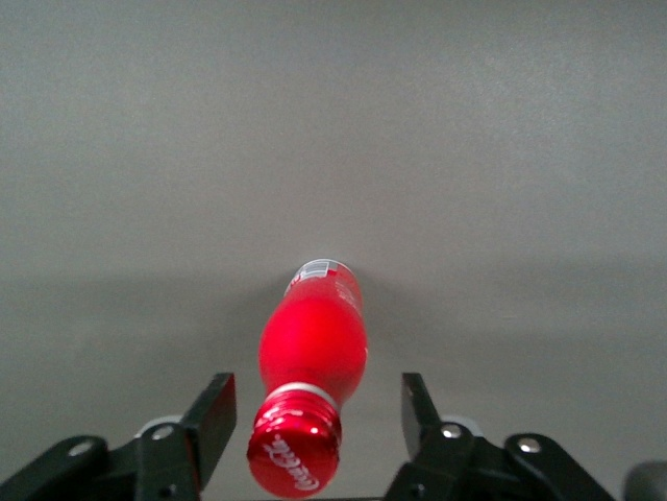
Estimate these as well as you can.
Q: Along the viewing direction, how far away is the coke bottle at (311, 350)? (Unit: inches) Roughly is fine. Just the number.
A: 6
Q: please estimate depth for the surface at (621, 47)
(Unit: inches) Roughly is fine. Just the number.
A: 11
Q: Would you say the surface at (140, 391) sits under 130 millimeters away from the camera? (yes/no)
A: No
